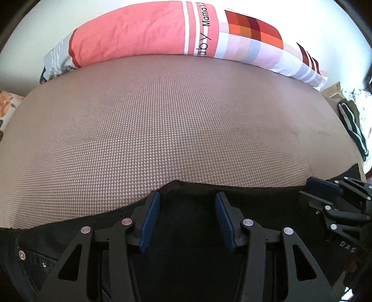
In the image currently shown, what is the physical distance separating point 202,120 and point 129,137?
0.305 ft

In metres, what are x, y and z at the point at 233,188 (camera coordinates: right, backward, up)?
(0.045, -0.129, -0.031)

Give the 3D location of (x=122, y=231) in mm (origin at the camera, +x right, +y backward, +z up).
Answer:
(-36, -66, -42)

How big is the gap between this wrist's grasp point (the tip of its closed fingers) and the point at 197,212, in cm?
2.1

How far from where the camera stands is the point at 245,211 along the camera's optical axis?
0.121 metres

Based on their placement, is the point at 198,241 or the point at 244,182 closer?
the point at 198,241

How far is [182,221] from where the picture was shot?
0.113 metres

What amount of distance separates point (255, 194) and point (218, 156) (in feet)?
0.190

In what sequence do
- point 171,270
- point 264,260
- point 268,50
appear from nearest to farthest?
point 264,260 → point 171,270 → point 268,50

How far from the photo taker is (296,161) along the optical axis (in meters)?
0.166

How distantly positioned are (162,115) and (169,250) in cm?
15.1

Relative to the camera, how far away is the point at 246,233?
69mm

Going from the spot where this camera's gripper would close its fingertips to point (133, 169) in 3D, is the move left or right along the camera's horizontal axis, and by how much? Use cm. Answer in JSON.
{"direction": "left", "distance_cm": 5.3}

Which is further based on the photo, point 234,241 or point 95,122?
point 95,122

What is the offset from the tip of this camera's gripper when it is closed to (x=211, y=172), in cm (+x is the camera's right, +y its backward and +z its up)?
(2.6, -1.3, 1.8)

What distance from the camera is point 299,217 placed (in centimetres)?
11.8

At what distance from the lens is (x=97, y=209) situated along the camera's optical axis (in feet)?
0.361

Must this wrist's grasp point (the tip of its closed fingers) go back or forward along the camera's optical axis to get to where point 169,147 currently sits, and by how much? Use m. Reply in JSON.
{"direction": "forward", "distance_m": 0.022}

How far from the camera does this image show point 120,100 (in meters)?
0.184

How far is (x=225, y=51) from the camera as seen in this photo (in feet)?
0.873

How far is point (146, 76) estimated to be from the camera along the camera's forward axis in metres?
0.222

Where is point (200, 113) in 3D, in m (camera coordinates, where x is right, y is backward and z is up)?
(0.019, -0.184, 0.057)

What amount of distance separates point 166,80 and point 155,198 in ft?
0.644

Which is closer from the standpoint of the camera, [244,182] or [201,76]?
[244,182]

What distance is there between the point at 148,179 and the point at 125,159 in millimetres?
35

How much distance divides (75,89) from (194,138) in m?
0.261

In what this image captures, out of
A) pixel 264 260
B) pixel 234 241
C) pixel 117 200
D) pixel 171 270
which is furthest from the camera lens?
pixel 117 200
